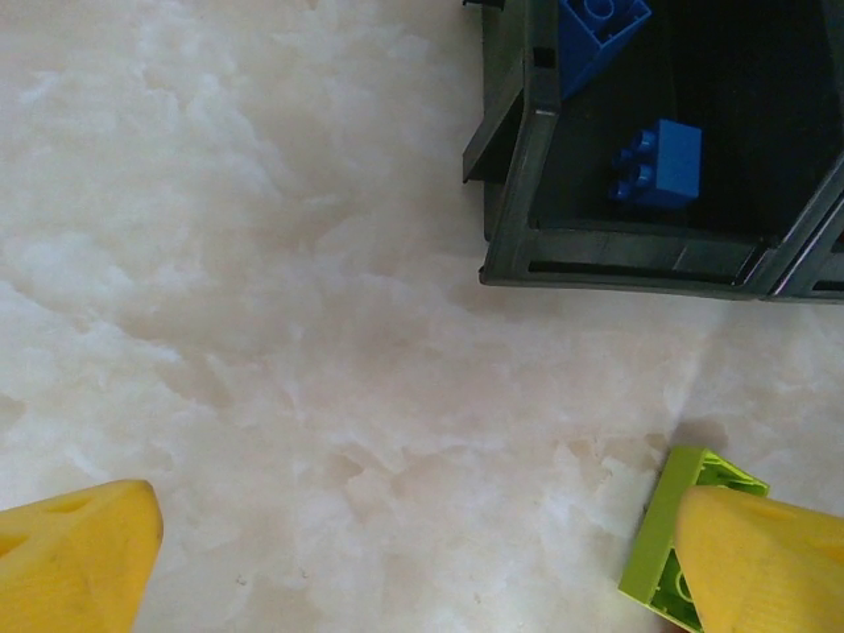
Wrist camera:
Q1. Suppose the fingers open to 5 cm. Is the blue lego near (661,165) narrow enough to slip between them? (yes/no)
A1. Yes

Q2. On screen, is the green lego near (652,580) positioned down or up compared with the blue lego near (661,165)?
A2. Down

